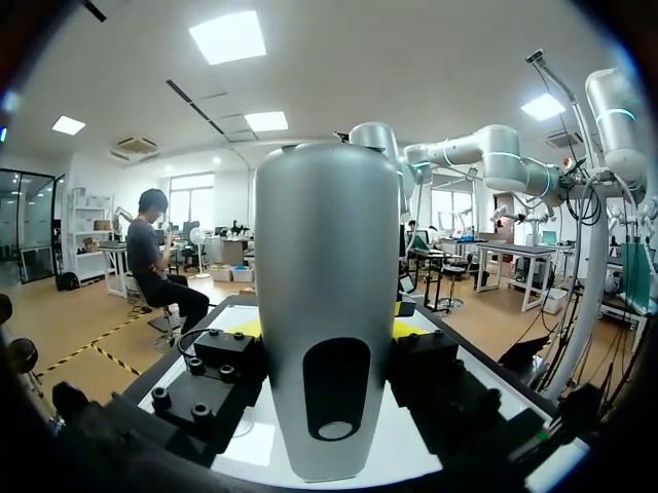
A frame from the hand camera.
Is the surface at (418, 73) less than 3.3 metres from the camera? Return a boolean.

true

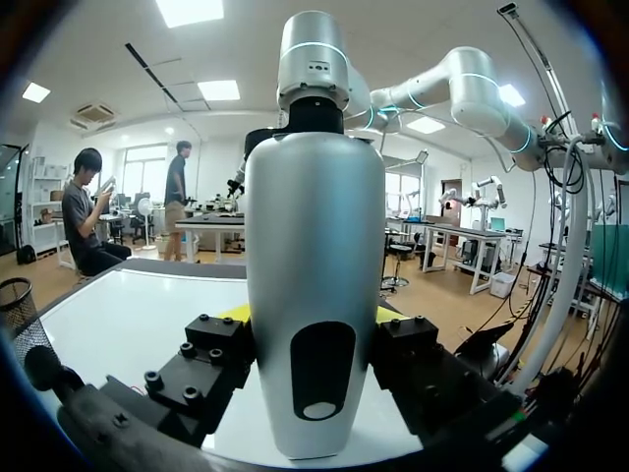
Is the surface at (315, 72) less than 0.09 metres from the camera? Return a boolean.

false

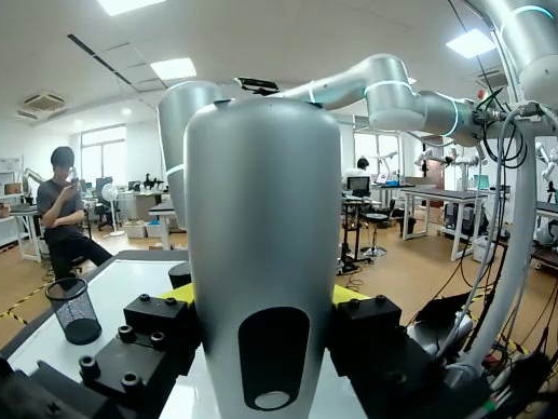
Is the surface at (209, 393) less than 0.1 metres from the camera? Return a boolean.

false

